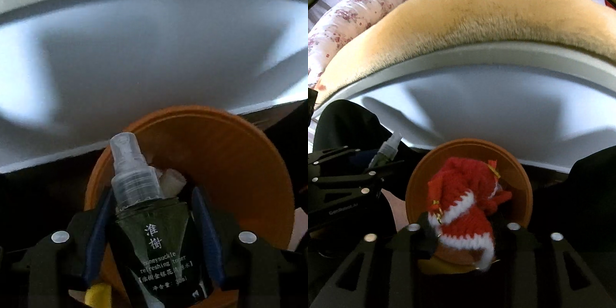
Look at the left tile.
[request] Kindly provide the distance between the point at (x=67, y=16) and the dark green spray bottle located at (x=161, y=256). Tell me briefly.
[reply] Straight line: 5.7 in.
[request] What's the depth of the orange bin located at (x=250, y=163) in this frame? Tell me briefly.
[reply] 11.8 in from the camera.
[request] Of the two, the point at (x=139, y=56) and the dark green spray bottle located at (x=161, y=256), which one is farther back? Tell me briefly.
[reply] The more distant is the point at (x=139, y=56).
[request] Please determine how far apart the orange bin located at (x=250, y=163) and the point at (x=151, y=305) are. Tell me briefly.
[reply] It's about 10.1 in.
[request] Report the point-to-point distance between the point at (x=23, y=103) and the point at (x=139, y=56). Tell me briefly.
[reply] Roughly 4.9 in.
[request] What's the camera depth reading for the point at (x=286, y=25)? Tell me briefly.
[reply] I'd say 7.6 in.
